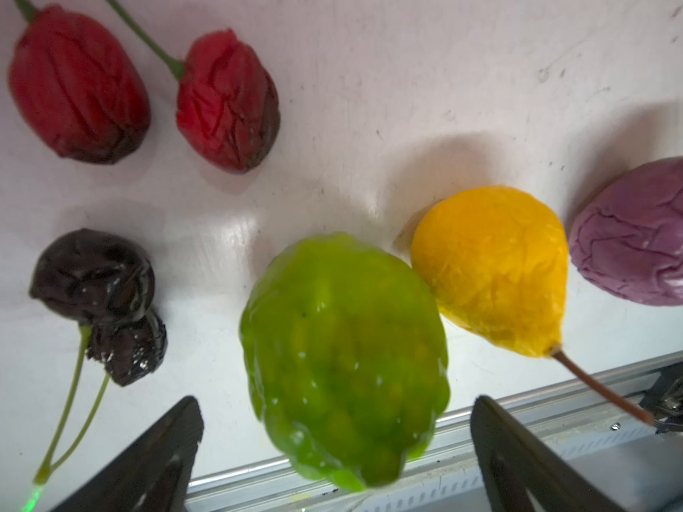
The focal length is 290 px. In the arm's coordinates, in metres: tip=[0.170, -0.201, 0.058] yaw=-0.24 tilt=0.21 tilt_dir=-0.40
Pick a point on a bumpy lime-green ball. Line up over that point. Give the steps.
Bumpy lime-green ball: pixel (342, 331)
Where the gripper would land: (331, 417)
Gap right in the picture ≈ 0.002 m
Gap up in the picture ≈ 0.037 m
Picture right, in the arm's axes = (cos(yaw), sin(yaw)) = (cos(-0.24), sin(-0.24)) = (0.971, -0.238)
Picture up, in the arm's axes = (-sin(yaw), cos(yaw)) = (0.238, 0.971)
Move = gap right × picture right + gap up × picture up = 0.002 × (0.971, -0.238) + 0.037 × (0.238, 0.971) = (0.011, 0.035) m
Target = tip + move = (0.170, -0.201) + (0.011, 0.035) = (0.181, -0.166) m
Length of the move = √(0.011² + 0.035²) = 0.037 m
Lined up before the move (within 0.02 m)? 0.037 ≥ 0.02, so no
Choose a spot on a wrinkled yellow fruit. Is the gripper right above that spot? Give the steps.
Wrinkled yellow fruit: pixel (488, 251)
Where the gripper would land: (331, 417)
Gap right in the picture ≈ 0.055 m
Gap up in the picture ≈ 0.046 m
Picture right, in the arm's axes = (cos(yaw), sin(yaw)) = (cos(-0.24), sin(-0.24)) = (0.971, -0.238)
Picture up, in the arm's axes = (-sin(yaw), cos(yaw)) = (0.238, 0.971)
Move = gap right × picture right + gap up × picture up = 0.055 × (0.971, -0.238) + 0.046 × (0.238, 0.971) = (0.064, 0.032) m
Target = tip + move = (0.170, -0.201) + (0.064, 0.032) = (0.234, -0.169) m
Length of the move = √(0.064² + 0.032²) = 0.072 m
Lined up (within 0.02 m)? 0.072 ≥ 0.02, so no
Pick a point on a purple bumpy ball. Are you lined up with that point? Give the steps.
Purple bumpy ball: pixel (655, 237)
Where the gripper would land: (331, 417)
Gap right in the picture ≈ 0.131 m
Gap up in the picture ≈ 0.042 m
Picture right, in the arm's axes = (cos(yaw), sin(yaw)) = (cos(-0.24), sin(-0.24)) = (0.971, -0.238)
Picture up, in the arm's axes = (-sin(yaw), cos(yaw)) = (0.238, 0.971)
Move = gap right × picture right + gap up × picture up = 0.131 × (0.971, -0.238) + 0.042 × (0.238, 0.971) = (0.137, 0.010) m
Target = tip + move = (0.170, -0.201) + (0.137, 0.010) = (0.307, -0.191) m
Length of the move = √(0.137² + 0.010²) = 0.137 m
Lined up (within 0.02 m)? 0.137 ≥ 0.02, so no
